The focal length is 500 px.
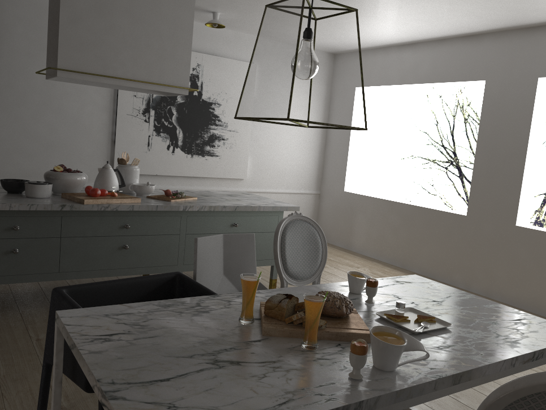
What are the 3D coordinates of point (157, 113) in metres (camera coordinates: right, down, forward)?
(-1.19, -0.94, 5.15)

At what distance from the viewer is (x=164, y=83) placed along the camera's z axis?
11.7ft

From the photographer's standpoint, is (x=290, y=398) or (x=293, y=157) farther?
(x=293, y=157)

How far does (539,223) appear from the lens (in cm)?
458

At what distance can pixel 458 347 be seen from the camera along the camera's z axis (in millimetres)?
1682

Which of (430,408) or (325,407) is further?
(430,408)

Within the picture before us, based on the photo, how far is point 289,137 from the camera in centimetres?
615

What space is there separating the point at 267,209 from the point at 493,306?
75.0 inches

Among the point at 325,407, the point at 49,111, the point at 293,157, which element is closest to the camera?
the point at 325,407

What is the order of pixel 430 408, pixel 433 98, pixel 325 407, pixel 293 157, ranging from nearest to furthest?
pixel 325 407 < pixel 430 408 < pixel 433 98 < pixel 293 157

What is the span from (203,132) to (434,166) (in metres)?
2.57

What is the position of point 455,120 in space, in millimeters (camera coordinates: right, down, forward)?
(1943, -895, 5337)

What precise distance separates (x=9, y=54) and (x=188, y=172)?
2.00m

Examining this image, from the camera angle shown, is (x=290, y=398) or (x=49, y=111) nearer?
(x=290, y=398)

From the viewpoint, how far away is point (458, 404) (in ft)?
8.24

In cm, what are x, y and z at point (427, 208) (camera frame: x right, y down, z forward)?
(158, 4, 513)

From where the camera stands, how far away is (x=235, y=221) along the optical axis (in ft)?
12.3

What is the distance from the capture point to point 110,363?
1333 millimetres

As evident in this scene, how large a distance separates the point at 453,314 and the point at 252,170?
4107 millimetres

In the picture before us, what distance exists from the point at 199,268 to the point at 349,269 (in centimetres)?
303

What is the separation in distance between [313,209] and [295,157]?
74 cm

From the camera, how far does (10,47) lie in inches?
172

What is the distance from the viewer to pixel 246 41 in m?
5.62
